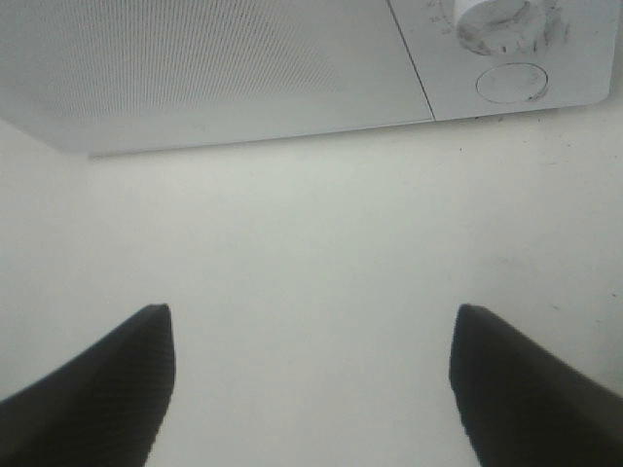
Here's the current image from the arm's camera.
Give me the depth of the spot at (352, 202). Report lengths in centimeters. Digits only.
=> 33.3
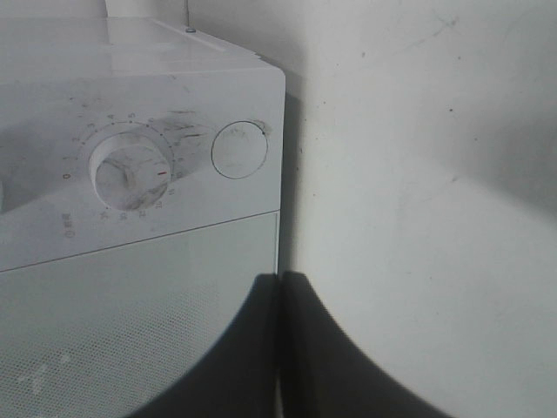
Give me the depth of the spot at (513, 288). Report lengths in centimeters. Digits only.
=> 15.8
